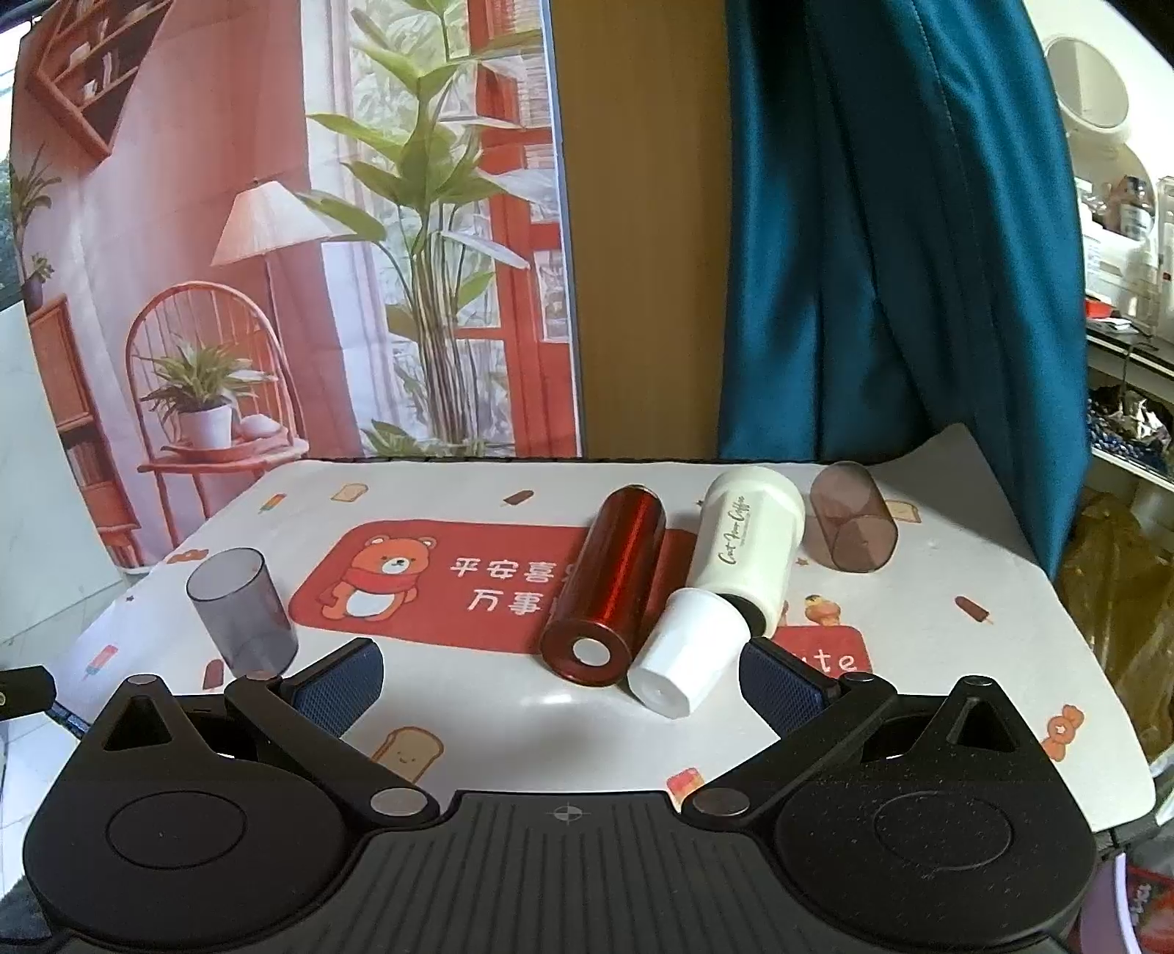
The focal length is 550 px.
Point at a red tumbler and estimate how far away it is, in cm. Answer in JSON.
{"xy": [588, 643], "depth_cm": 34.1}
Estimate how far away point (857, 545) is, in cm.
41.6
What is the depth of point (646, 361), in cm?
71.0
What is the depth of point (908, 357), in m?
0.469
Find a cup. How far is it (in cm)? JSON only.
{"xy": [234, 597], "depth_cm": 32.5}
